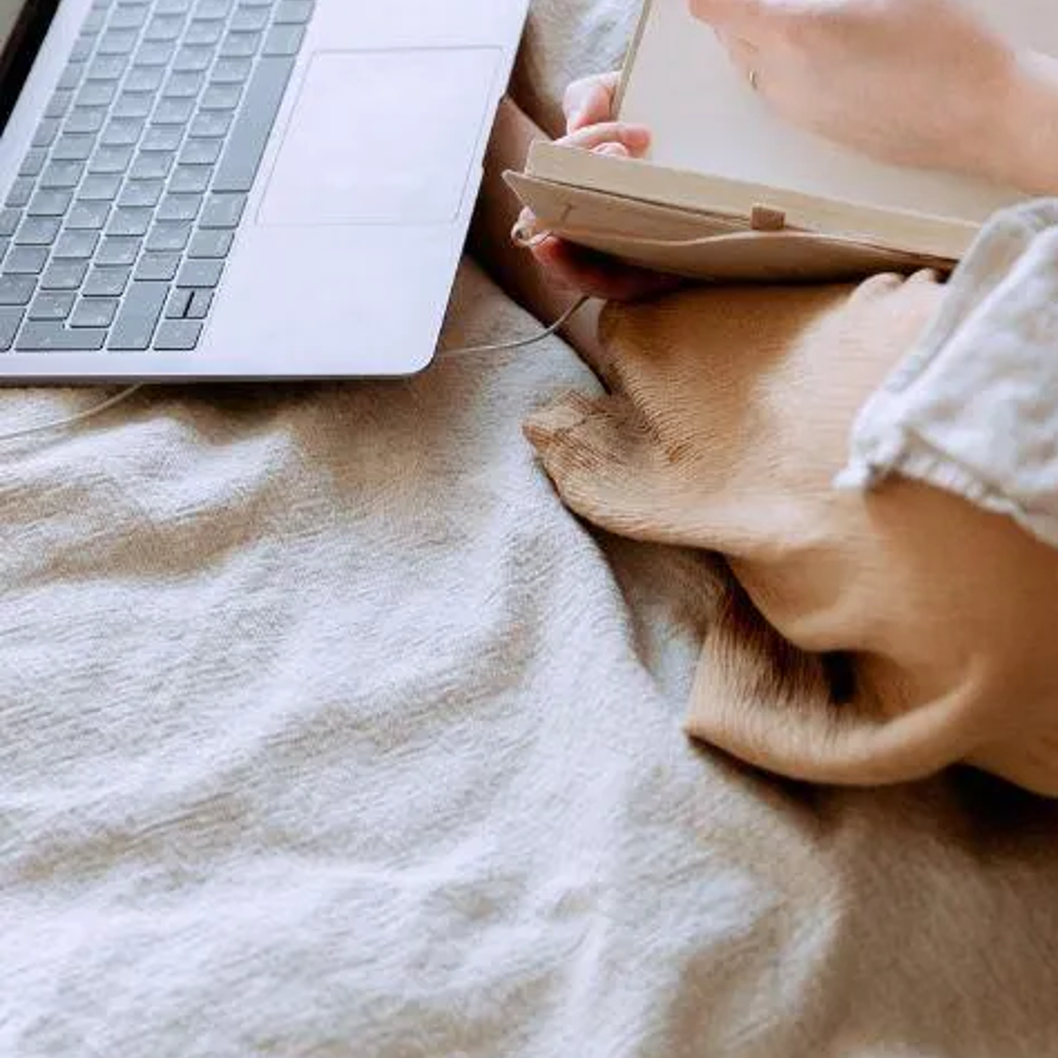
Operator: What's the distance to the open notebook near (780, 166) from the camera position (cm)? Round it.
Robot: 111 centimeters
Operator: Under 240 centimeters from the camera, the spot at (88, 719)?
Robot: yes
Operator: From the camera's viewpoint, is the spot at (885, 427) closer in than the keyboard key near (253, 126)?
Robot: yes
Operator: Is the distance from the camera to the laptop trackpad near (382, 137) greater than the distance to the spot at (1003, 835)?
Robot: yes
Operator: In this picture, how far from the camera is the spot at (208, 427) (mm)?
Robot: 1155 millimeters
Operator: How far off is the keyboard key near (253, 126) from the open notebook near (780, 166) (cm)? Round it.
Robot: 25 centimeters
